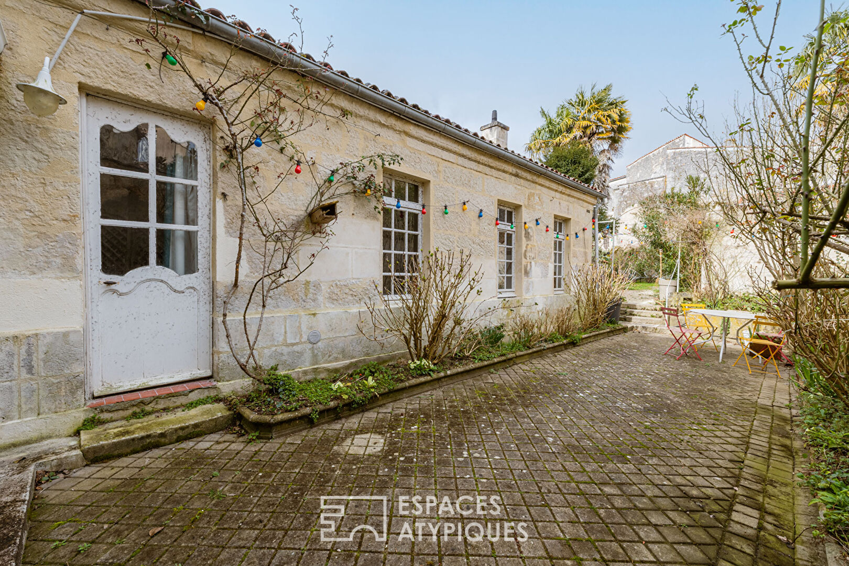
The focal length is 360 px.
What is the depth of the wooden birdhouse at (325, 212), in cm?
378.3
